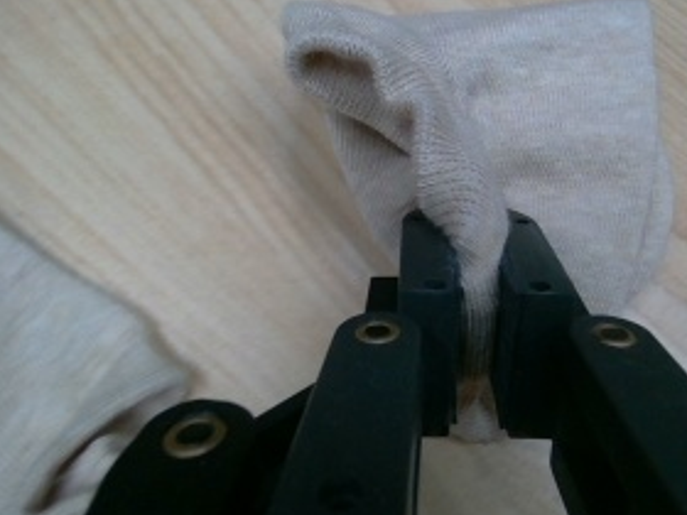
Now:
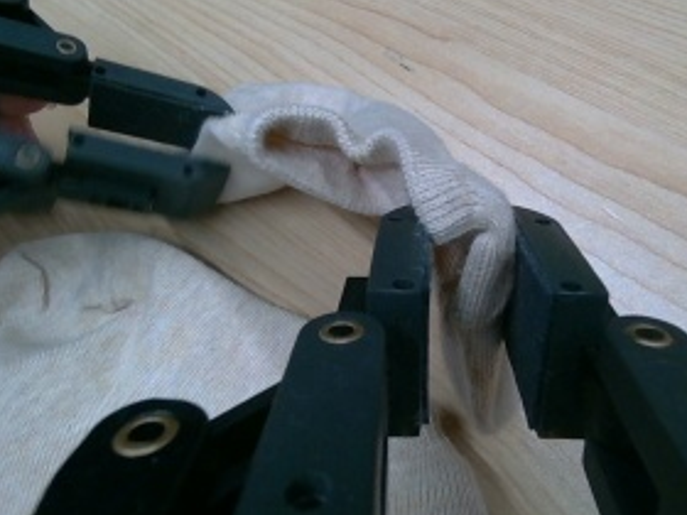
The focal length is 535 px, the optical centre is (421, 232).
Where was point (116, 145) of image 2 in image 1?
moved
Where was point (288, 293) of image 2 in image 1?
[101, 259]
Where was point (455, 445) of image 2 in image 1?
hidden
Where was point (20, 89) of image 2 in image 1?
moved
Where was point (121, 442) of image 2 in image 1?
on the gripper
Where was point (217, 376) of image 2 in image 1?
out of view
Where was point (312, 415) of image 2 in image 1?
on the gripper
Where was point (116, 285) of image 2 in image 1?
out of view
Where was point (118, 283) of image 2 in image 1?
out of view
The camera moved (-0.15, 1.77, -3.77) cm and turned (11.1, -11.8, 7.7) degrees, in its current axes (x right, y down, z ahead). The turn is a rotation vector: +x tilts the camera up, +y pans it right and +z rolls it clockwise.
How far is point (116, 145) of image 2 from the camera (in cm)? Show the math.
In image 1: it moved, so can't triangulate
Estimated depth ≈ 13.7 cm
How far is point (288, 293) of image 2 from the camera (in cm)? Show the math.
In image 1: (101, 259)
Lens distortion: small
With the camera's turn undone = (101, 259) rotated by (-11.1, 11.8, -7.7) degrees = (240, 391)
Parallax in y = 391 - 293 = 98 px
Pixels from centre = 391 - 232 = 159 px
Depth = (focal length · move down - pixels from centre · move ahead) / parallax = (535 · 1.77 - 159 · (-3.77)) / 98 = (946.95 - (-599.43)) / 98 = 1546.38 / 98 = 15.8 cm
